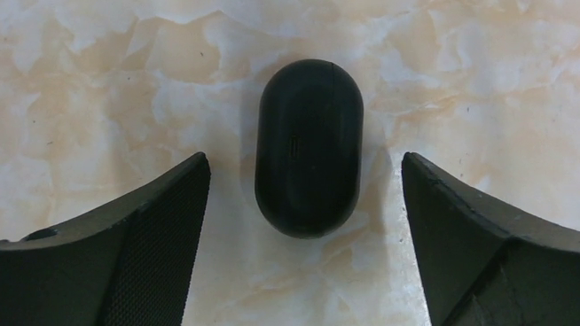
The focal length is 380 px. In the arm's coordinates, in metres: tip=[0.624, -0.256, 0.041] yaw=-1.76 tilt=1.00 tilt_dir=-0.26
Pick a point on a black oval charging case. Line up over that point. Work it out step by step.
Black oval charging case: at (311, 100)
Where the gripper would land: (306, 163)
Offset right in the image ≈ 0.001 m
Offset up in the image ≈ 0.023 m
Image right, in the arm's axes = (cos(yaw), sin(yaw)) = (cos(-1.76), sin(-1.76)) = (-0.188, -0.982)
Image up, in the arm's axes = (-sin(yaw), cos(yaw)) = (0.982, -0.188)
Move = offset right * image right + offset up * image up = 0.001 * (-0.188, -0.982) + 0.023 * (0.982, -0.188) = (0.022, -0.005) m
New position = tip + move = (0.624, -0.256) + (0.022, -0.005) = (0.646, -0.261) m
Length of the move = sqrt(0.022^2 + (-0.005)^2) = 0.023 m
Already lined up (within 0.02 m)? 0.023 >= 0.02, so no
